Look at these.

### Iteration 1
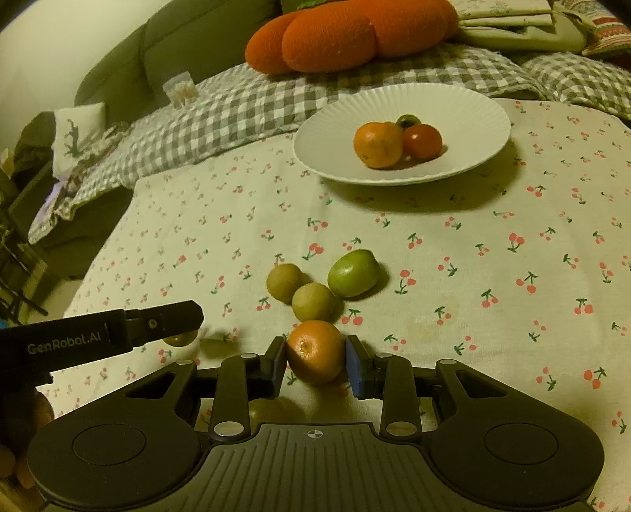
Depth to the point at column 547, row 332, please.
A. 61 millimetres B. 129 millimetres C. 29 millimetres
B
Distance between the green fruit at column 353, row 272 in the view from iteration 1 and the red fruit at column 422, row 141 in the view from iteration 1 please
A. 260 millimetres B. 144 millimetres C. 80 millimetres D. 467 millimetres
B

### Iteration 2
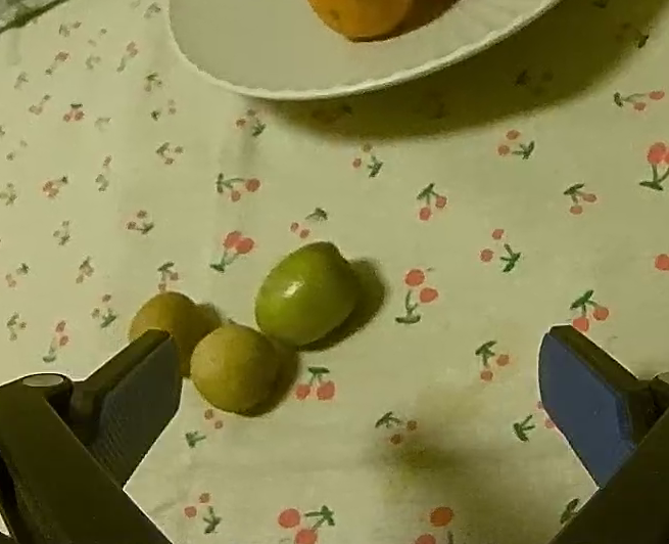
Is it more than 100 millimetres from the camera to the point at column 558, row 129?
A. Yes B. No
A
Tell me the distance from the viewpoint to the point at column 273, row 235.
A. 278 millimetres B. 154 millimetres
A
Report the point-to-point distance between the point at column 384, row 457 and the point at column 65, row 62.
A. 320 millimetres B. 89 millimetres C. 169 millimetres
A
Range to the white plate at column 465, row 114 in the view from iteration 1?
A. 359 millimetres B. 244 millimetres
B
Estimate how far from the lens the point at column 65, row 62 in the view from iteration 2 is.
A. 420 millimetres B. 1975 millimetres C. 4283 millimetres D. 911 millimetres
A
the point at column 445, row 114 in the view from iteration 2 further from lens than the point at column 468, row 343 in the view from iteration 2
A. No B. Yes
B
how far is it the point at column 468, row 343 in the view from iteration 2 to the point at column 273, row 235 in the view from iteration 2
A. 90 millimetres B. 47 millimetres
A
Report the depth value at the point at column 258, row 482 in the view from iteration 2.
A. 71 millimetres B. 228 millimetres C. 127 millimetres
B
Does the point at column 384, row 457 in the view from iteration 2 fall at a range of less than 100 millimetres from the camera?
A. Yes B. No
B
